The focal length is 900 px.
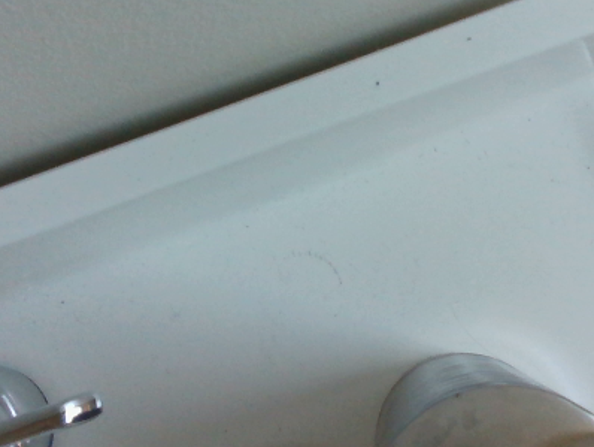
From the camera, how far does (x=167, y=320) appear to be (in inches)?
12.82

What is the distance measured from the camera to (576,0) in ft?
0.855

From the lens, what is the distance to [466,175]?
31.9cm

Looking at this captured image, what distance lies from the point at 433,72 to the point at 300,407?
13.1 cm

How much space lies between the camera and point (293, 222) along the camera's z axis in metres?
0.323

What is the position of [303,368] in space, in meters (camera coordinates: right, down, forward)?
(0.002, 0.051, 0.324)

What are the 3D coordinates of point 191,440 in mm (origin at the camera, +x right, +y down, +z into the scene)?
(-37, 77, 327)

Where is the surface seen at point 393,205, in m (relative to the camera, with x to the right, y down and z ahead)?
(0.034, -0.006, 0.321)

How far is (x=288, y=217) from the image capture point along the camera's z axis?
0.323 meters

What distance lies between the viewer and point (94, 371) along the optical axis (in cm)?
32.8

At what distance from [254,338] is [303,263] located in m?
0.032

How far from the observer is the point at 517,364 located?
32.1 centimetres

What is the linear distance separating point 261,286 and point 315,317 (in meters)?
0.022

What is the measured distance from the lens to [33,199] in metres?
0.272

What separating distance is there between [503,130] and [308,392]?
0.116 meters

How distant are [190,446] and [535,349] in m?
0.127

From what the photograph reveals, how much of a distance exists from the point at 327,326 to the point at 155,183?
0.088 metres

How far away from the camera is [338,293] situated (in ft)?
1.057
